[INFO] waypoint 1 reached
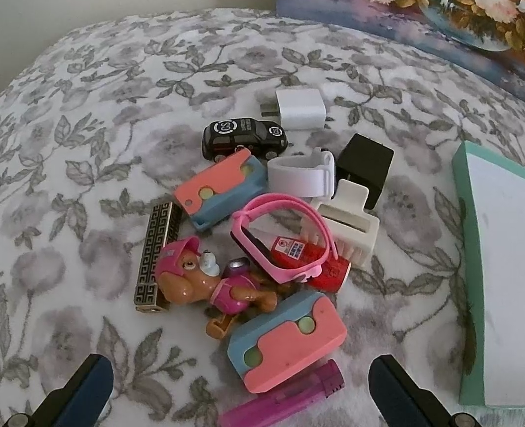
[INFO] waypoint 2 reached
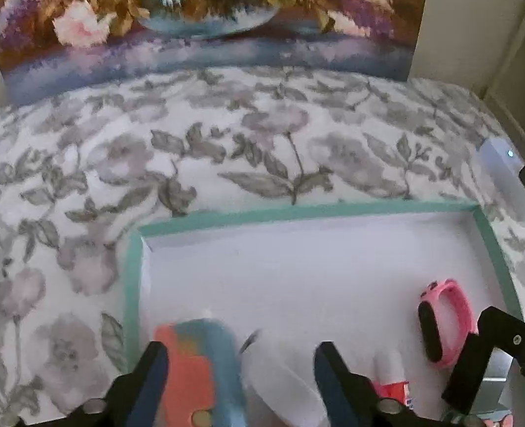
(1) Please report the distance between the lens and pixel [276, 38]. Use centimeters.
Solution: About 34.6 cm from the camera.
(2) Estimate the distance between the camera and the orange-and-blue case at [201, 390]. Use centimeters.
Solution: I'd say 11.7 cm.
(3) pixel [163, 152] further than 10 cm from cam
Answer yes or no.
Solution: yes
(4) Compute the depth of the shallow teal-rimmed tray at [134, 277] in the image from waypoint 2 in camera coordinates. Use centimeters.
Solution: 18.0 cm from the camera.
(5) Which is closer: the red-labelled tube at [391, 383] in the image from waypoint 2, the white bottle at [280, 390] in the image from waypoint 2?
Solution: The white bottle, it seems.
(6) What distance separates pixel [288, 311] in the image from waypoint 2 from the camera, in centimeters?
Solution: Depth: 19.1 cm.
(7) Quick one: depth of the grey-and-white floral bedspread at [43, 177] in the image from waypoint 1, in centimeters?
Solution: Close to 26.6 cm.
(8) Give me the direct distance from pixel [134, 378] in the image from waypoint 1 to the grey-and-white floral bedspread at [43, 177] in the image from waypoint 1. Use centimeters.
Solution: My estimate is 23.8 cm.
